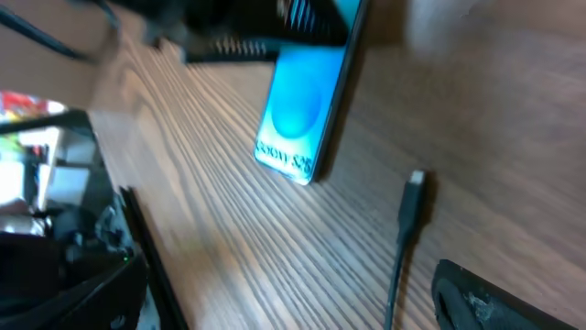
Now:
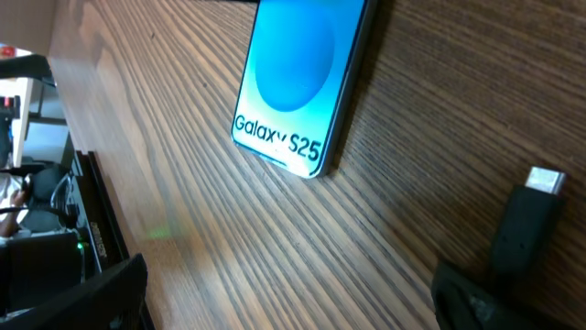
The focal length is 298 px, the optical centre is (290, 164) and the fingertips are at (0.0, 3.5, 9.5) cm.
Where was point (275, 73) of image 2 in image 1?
[285, 113]
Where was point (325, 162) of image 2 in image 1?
[314, 174]
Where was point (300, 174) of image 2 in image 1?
[299, 182]
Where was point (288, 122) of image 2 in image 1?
[292, 146]
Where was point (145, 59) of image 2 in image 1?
[179, 113]
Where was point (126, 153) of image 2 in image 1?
[162, 184]
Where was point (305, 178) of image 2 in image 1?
[302, 185]
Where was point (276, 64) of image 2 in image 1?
[286, 107]
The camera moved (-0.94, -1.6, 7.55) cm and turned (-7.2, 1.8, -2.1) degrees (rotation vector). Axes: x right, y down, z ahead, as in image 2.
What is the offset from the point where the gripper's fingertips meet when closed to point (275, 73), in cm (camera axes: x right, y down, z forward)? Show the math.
Match in image 1: (285, 113)
Lens distortion: small
Corrected for the turn = (285, 113) rotated by (7.2, -1.8, 2.1) degrees = (278, 73)
Disparity in x = 278 − 275 = 3 px, too small to triangulate
Depth ≈ 14.5 cm
Right of the camera = (x − centre x) × depth ÷ focal length = (275 − 290) × 14.5 ÷ 298 = -0.7 cm
Down from the camera = (y − centre y) × depth ÷ focal length = (73 − 164) × 14.5 ÷ 298 = -4.4 cm
From the fingertips = (right, down, depth) − fingertips = (-0.7, -4.4, 14.5) − (0.0, 3.5, 9.5) = (-0.7, -7.9, 5.0) cm
Between the fingers? no
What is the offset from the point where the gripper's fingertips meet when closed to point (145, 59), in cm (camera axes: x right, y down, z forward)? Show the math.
Match in image 1: (179, 113)
Lens distortion: small, but the point shifts too little to triangulate reliably
Depth ≈ 27.3 cm
Right of the camera = (x − centre x) × depth ÷ focal length = (145 − 290) × 27.3 ÷ 298 = -13.3 cm
Down from the camera = (y − centre y) × depth ÷ focal length = (59 − 164) × 27.3 ÷ 298 = -9.6 cm
From the fingertips = (right, down, depth) − fingertips = (-13.3, -9.6, 27.3) − (0.0, 3.5, 9.5) = (-13.3, -13.1, 17.8) cm
Between the fingers? no
